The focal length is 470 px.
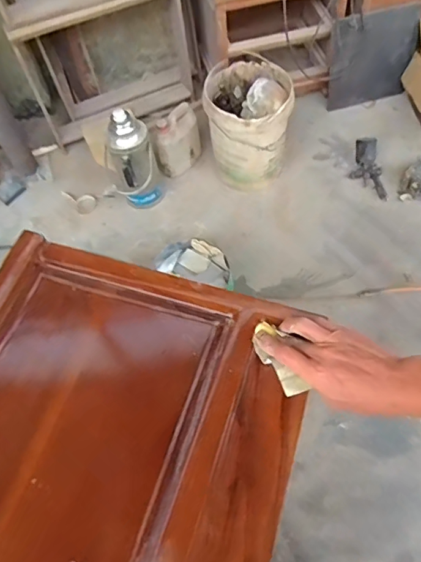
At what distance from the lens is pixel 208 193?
5.874ft

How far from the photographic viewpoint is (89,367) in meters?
0.565

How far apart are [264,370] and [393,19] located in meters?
1.687

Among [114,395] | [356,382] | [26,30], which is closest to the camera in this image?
[356,382]

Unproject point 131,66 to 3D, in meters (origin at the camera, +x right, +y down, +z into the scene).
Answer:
(-0.345, -0.939, 2.127)

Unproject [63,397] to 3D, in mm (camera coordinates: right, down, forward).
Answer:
(-169, 134, 545)

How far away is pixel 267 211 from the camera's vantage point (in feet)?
5.531

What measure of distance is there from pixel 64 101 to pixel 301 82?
0.946m

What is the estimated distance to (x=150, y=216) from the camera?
177.1cm

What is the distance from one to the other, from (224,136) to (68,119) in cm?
76.3

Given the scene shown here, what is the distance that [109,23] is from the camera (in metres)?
1.940

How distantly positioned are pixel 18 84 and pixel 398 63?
1.499 meters

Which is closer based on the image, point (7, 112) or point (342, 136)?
point (7, 112)

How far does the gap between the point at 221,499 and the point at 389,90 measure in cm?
185.7

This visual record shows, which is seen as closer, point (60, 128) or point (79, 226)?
point (79, 226)

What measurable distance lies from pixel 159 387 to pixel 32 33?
151.6 cm

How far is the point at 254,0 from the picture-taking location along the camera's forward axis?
1.594 meters

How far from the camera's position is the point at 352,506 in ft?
3.936

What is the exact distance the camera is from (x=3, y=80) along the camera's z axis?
75.83 inches

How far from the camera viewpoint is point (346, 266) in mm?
1562

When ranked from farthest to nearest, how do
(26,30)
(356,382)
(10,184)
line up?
(10,184), (26,30), (356,382)

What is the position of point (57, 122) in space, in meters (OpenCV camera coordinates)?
(-0.622, -0.643, 1.981)
